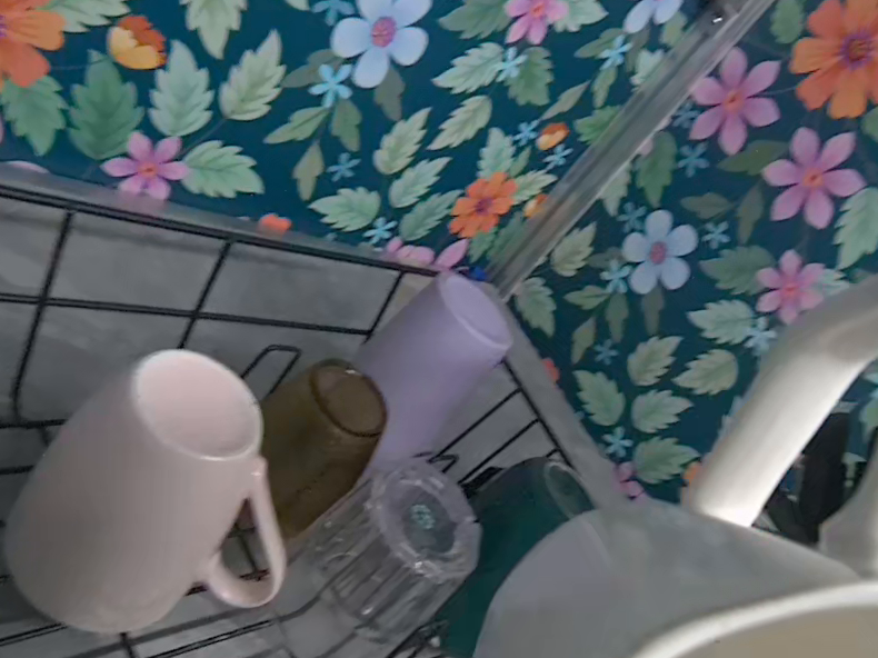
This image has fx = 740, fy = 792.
The lilac tumbler located at (x=430, y=354) is the goal; which way does the white mug located at (x=149, y=469) move relative to the camera: farther or closer?
farther
Along the horizontal axis of the image, is the white mug located at (x=149, y=469) left or right of the lilac tumbler located at (x=430, y=354)?
left
With the gripper fingers opening to 0.23 meters, is the white mug located at (x=149, y=469) narrow enough to fit between them?
Yep
In this photo, which way must the white mug located at (x=149, y=469) travel vertically to reach the lilac tumbler located at (x=430, y=354): up or down?
up
